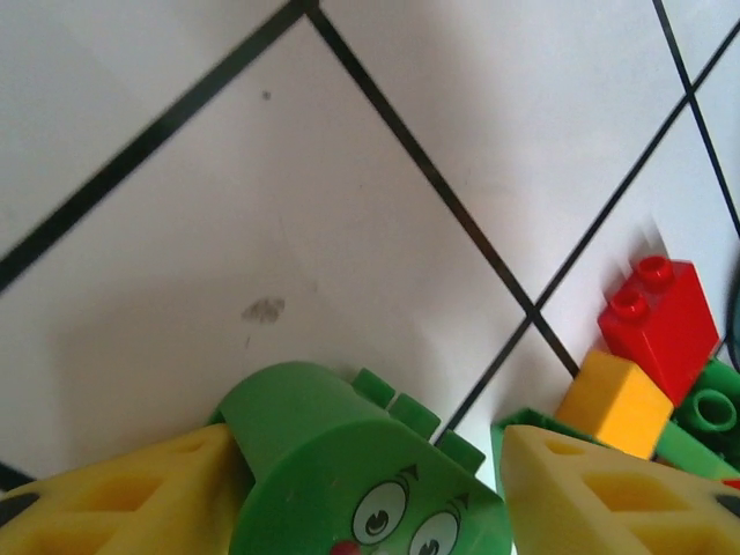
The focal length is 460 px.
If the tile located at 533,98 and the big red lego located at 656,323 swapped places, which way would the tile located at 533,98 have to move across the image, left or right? Right.
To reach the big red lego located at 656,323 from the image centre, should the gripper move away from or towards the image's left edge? Away from.
